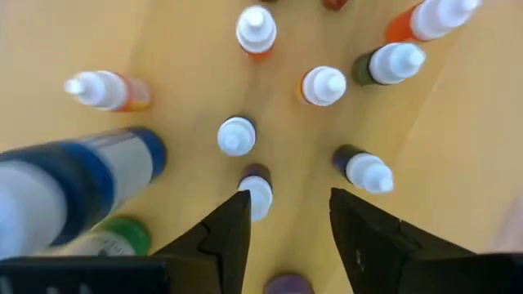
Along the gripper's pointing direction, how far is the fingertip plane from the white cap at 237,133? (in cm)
1.1 cm in the pointing direction.
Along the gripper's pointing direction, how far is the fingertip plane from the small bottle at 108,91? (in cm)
1.4 cm in the pointing direction.
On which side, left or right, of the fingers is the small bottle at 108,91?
Hmm, left.
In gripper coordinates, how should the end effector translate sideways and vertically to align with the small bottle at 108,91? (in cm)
Move the gripper 7.5 cm left and 4.1 cm up.
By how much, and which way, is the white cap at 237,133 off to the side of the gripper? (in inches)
Should be 0.8 in left.
